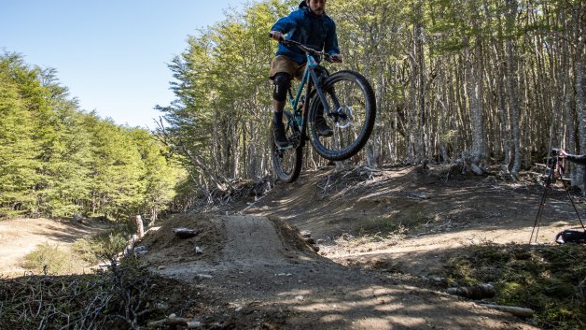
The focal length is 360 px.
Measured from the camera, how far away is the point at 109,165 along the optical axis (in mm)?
35827

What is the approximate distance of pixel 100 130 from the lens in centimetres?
3711

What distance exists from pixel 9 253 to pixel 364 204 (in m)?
16.4

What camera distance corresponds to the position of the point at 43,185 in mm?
28124

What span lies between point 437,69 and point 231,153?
19.8 metres

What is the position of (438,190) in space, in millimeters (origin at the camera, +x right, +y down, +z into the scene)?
(5410, 939, 13234)

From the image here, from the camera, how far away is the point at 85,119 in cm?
3590

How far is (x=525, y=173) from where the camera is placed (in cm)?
1425

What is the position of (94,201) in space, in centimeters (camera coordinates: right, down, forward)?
(-2092, 384, 3780)

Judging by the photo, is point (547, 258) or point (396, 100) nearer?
point (547, 258)

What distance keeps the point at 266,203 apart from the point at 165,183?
2503cm

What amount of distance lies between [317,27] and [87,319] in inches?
163

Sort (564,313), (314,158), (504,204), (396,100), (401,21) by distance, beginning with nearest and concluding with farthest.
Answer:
(564,313), (504,204), (401,21), (396,100), (314,158)

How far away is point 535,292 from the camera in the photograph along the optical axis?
18.4ft

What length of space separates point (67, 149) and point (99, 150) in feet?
17.2

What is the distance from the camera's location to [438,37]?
1686 cm

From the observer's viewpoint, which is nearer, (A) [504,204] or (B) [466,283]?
(B) [466,283]

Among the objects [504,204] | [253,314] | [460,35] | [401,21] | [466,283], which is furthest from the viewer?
[401,21]

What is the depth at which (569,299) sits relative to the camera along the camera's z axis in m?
5.33

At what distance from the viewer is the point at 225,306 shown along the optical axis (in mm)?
4211

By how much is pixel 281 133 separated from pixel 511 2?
1319 cm

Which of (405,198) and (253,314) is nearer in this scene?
(253,314)

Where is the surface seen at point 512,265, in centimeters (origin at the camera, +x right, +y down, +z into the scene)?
(400, 182, 645)
